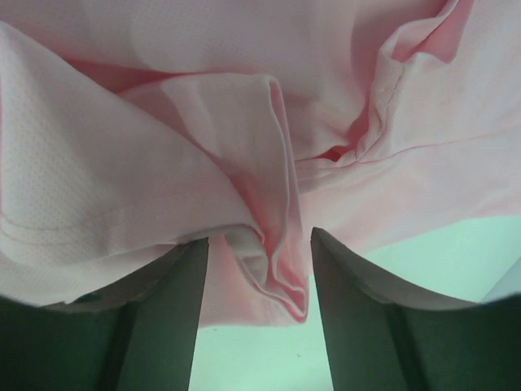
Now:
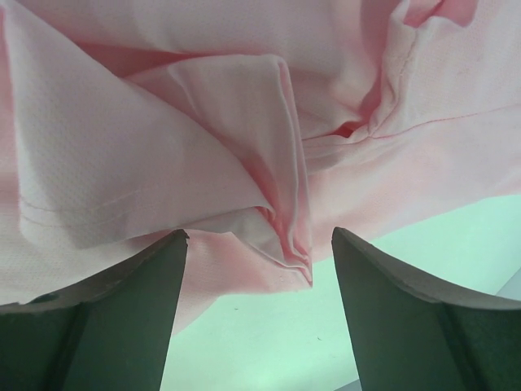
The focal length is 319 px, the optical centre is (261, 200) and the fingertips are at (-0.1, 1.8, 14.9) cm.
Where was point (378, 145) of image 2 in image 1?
[364, 169]
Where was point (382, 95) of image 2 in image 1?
[369, 123]
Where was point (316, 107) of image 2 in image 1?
[306, 130]
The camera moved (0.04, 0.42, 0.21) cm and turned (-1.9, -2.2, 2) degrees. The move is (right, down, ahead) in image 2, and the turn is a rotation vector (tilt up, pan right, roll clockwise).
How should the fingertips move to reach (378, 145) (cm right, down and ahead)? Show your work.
Same point in image 1: (364, 169)
Lens distortion: small
Corrected for the turn = (364, 169) rotated by (1.9, 2.2, -2) degrees = (377, 154)
Shift in y = 154 − 145 = 9 px, too small to triangulate
Depth by eye ≈ 15.2 cm
Right of the camera = (x − centre x) × depth ÷ focal length = (378 − 261) × 15.2 ÷ 319 = 5.6 cm
Down from the camera = (y − centre y) × depth ÷ focal length = (145 − 200) × 15.2 ÷ 319 = -2.6 cm
Offset = (right, down, depth) − fingertips = (5.6, -2.6, 15.2) − (-0.1, 1.8, 14.9) = (5.7, -4.4, 0.3) cm
Is that point where the fingertips would close? no
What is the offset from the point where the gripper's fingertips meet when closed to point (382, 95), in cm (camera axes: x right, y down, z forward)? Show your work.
Same point in image 1: (369, 123)
Lens distortion: small
Corrected for the turn = (369, 123) rotated by (1.9, 2.2, -2) degrees = (381, 107)
Shift in y = 107 − 95 = 12 px
Pixels from centre = 107 − 200 = -93 px
Depth = (focal length × move down − pixels from centre × move ahead) ÷ shift = (319 × 0.42 − (-93) × 0.21) ÷ 12 = (133.98 − (-19.53)) ÷ 12 = 153.51 ÷ 12 = 12.8 cm
Right of the camera = (x − centre x) × depth ÷ focal length = (382 − 261) × 12.8 ÷ 319 = 4.9 cm
Down from the camera = (y − centre y) × depth ÷ focal length = (95 − 200) × 12.8 ÷ 319 = -4.2 cm
Offset = (right, down, depth) − fingertips = (4.9, -4.2, 12.8) − (-0.1, 1.8, 14.9) = (5.0, -6.0, -2.1) cm
Is that point where the fingertips would close? no
